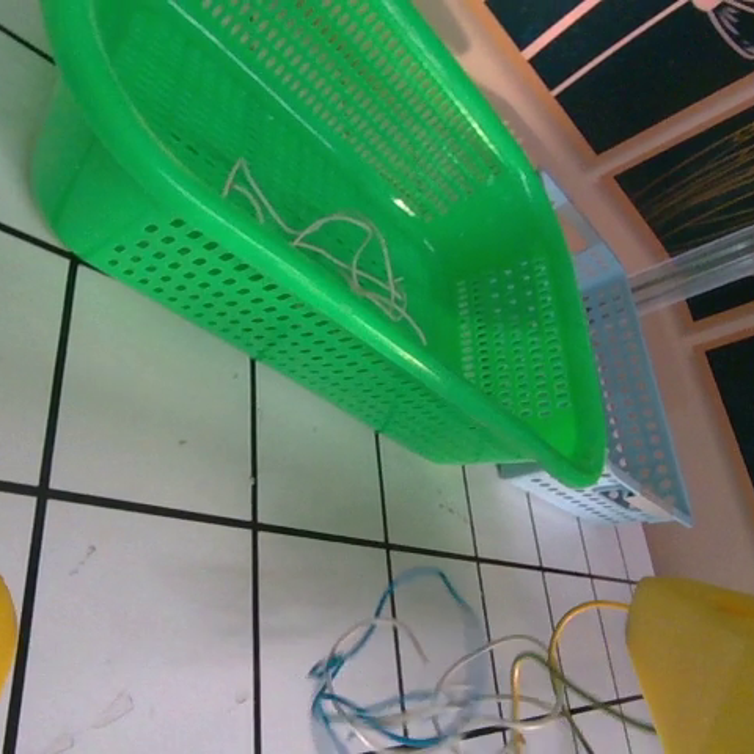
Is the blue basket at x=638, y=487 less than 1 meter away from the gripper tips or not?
Yep
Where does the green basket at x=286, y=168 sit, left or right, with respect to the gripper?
Left
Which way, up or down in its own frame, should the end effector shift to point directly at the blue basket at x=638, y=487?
Down
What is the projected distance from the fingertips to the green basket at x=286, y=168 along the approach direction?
Around 0.34 meters
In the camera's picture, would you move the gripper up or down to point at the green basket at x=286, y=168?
Up
